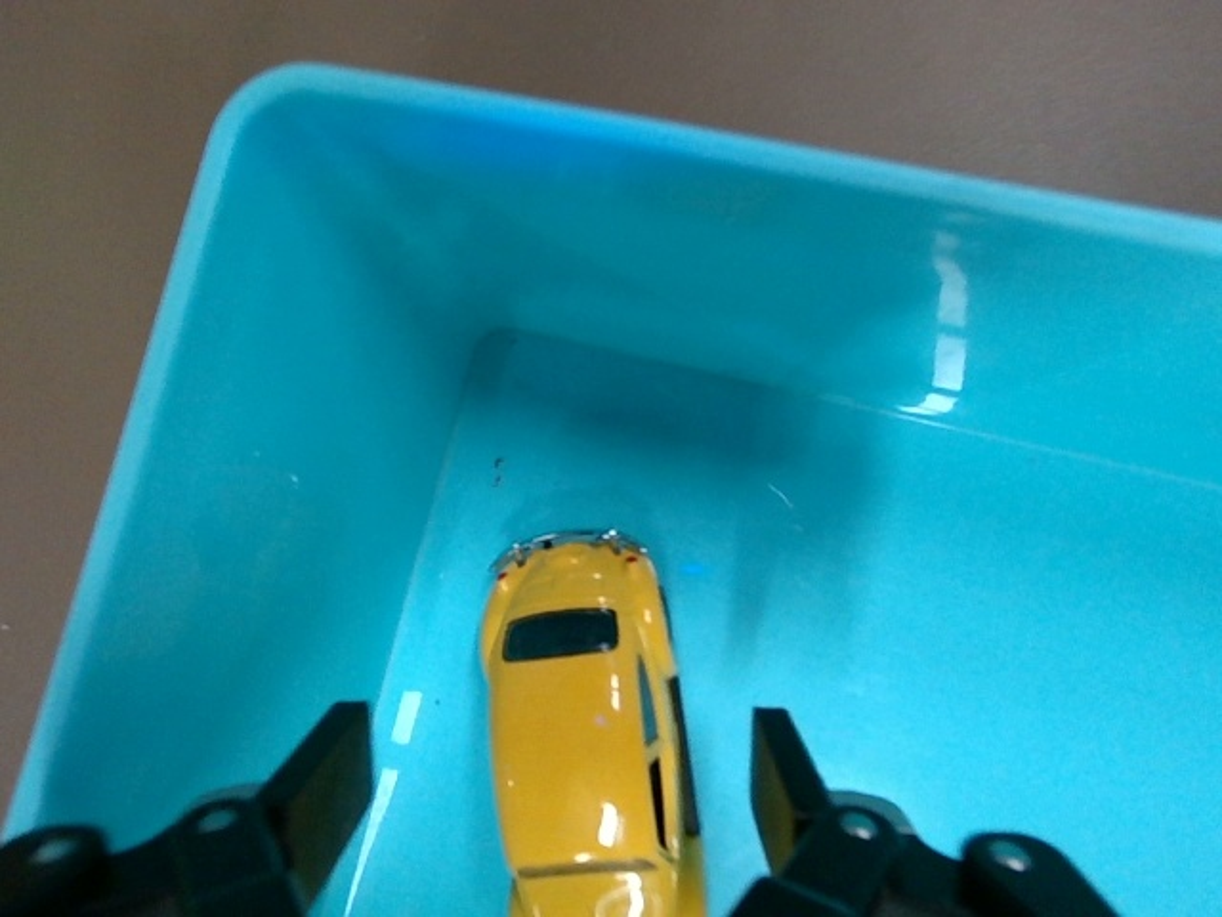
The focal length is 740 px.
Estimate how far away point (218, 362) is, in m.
0.119
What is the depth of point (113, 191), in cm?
23.7
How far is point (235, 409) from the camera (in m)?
0.125
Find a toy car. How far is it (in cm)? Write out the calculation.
Pixel: (583, 736)
Edge pixels: (492, 740), (682, 719)
Size in pixels = sqrt((682 - 492)^2 + (740 - 719)^2) = 191 px
True size: about 4.4 cm
Distance = focal length * true size / size in pixels = 740 * 4.4 / 191 = 17.0 cm
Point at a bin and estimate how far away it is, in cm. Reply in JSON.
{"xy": [230, 440], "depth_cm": 12.6}
